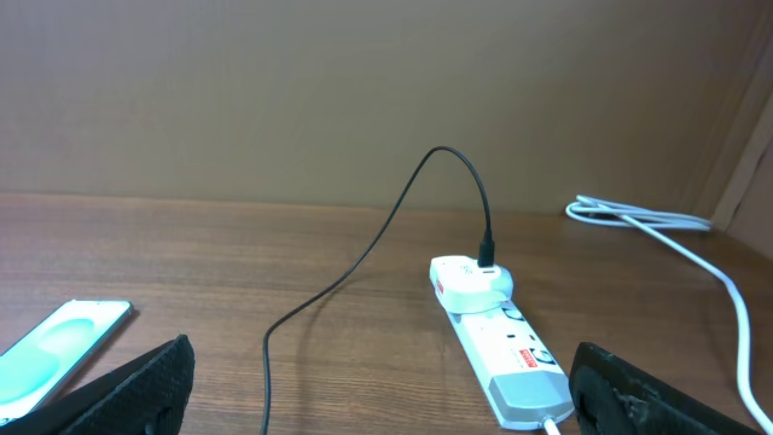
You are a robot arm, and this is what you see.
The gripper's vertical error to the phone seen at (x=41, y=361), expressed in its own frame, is 17 cm down.
